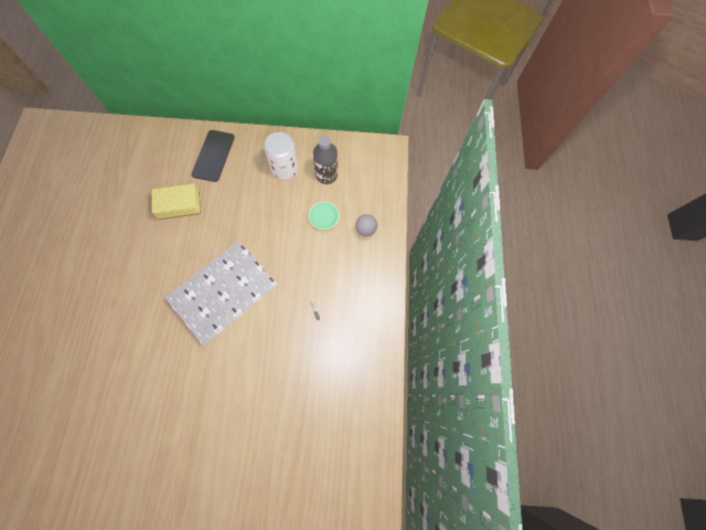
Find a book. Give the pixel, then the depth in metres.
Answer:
(221, 292), 0.904 metres

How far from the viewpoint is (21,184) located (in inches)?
39.18

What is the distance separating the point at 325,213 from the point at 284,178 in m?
0.152

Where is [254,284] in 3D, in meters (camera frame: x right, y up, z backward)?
(-0.238, -0.047, -0.913)

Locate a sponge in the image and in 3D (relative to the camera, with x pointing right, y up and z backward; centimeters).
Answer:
(175,201), at (-44.4, 15.9, -95.0)

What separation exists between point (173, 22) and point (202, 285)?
2.520 feet

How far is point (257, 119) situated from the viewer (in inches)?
56.69

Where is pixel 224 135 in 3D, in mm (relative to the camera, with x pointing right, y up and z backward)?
(-358, 361, -1056)

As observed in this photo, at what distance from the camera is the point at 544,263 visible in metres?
1.973

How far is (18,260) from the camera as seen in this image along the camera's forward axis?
93.0 centimetres

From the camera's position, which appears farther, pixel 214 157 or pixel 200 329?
pixel 214 157

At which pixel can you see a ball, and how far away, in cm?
(366, 225), 93.1 cm

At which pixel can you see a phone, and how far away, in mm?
(213, 156), 1033 mm

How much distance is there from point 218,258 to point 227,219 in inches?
4.59

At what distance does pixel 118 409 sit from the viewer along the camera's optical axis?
82.9cm

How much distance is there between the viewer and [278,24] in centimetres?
106.0

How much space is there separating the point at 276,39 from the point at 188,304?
796 mm

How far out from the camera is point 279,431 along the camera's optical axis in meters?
0.826

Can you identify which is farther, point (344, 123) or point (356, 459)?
point (344, 123)

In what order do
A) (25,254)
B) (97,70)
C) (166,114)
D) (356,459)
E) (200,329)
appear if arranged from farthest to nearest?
(166,114) → (97,70) → (25,254) → (200,329) → (356,459)

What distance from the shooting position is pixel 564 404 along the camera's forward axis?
1751 millimetres
